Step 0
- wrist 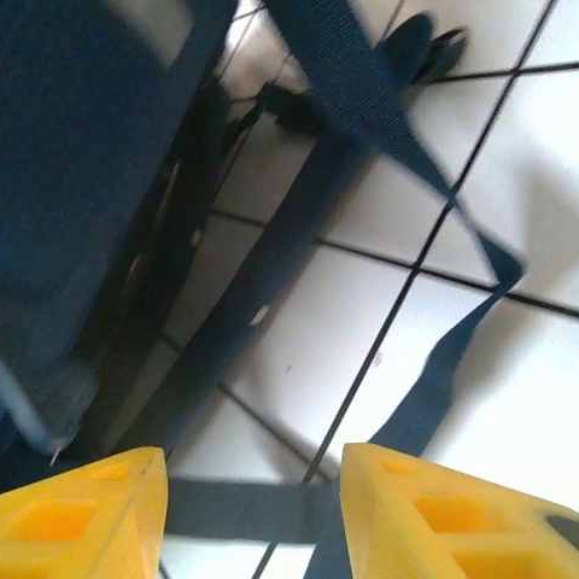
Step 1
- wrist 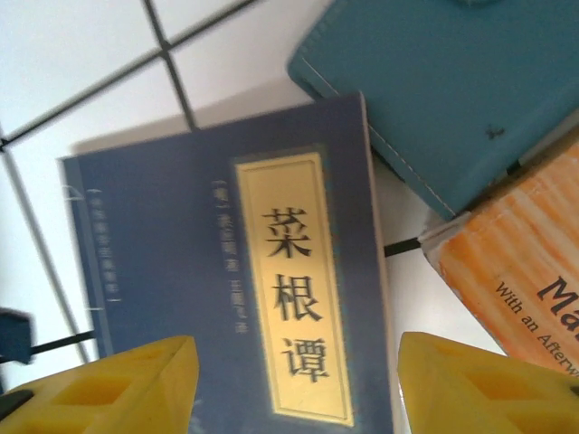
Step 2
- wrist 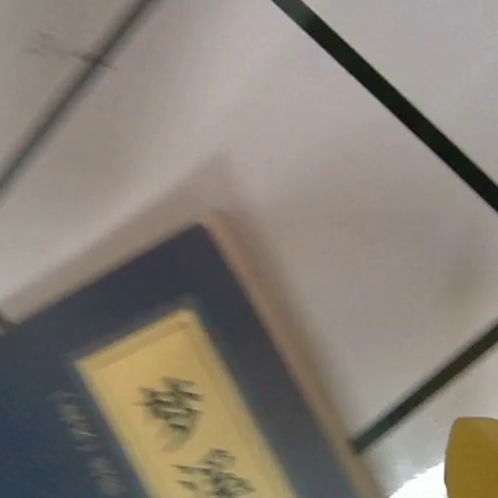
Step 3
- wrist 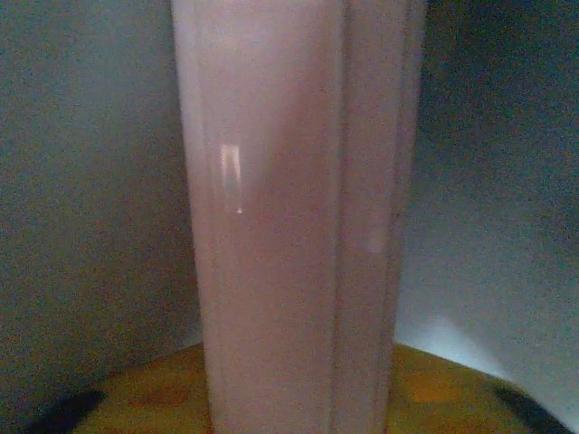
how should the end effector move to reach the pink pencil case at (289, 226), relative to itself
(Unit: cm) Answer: 0.2 centimetres to the left, 5.0 centimetres up and 2.5 centimetres back
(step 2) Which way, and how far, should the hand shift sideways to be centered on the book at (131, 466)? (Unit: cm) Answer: 1.8 centimetres to the left
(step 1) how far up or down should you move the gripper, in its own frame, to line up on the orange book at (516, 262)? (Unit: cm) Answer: 2.0 centimetres up
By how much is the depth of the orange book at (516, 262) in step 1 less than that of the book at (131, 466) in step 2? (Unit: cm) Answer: 3.3 centimetres
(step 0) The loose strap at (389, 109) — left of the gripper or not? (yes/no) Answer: No
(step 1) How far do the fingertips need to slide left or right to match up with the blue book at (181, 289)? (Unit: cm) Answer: 4.4 centimetres to the left
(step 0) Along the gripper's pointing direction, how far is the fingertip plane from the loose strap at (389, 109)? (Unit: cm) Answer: Roughly 8.7 centimetres
